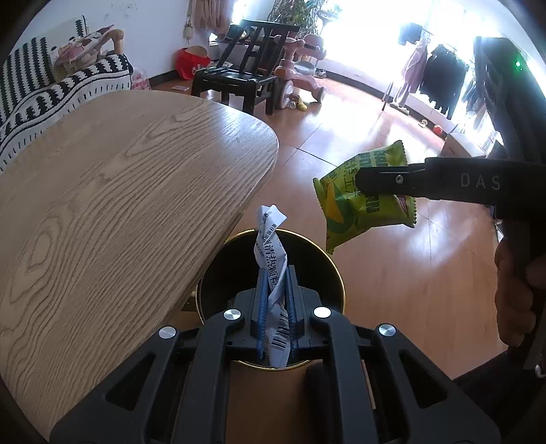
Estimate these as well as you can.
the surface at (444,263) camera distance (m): 0.776
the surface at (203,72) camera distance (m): 0.938
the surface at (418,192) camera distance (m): 0.105
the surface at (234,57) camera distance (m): 1.814
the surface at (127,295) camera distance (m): 0.107
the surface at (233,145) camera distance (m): 0.220
